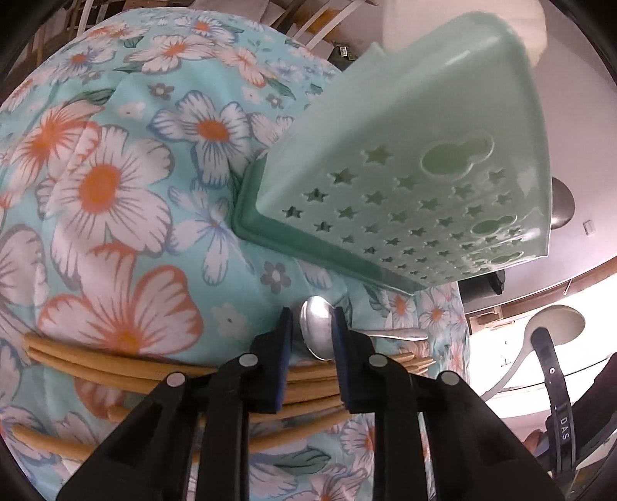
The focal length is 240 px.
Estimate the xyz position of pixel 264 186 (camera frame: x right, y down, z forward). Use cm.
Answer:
(-2.0, -3.4, 10.4)

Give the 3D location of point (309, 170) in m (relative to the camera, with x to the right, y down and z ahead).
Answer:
(0.000, -0.031, 0.080)

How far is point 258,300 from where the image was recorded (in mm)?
106

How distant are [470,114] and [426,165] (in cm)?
2.6

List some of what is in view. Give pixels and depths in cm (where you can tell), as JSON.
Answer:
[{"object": "mint caddy", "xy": [405, 184], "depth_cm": 7.9}, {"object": "chopsticks", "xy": [116, 363]}, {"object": "floral cloth", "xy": [116, 184], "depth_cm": 6.5}, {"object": "metal spoon", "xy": [316, 332], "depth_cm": 11.8}]

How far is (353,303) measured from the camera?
0.501ft

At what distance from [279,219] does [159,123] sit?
0.264 ft

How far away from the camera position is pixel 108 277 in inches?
2.35

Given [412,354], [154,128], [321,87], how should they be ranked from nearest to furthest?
[154,128] → [412,354] → [321,87]

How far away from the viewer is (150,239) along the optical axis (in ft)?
0.246

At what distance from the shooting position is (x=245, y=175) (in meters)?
0.124

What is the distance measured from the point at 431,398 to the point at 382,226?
78 mm

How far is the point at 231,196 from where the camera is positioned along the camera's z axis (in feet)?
0.377

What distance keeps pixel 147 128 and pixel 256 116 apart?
0.259ft

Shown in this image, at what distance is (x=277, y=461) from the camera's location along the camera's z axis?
8.2 centimetres

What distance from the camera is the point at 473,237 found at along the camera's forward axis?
0.107 m

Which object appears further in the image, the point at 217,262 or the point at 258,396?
the point at 217,262

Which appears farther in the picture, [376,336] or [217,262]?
[376,336]
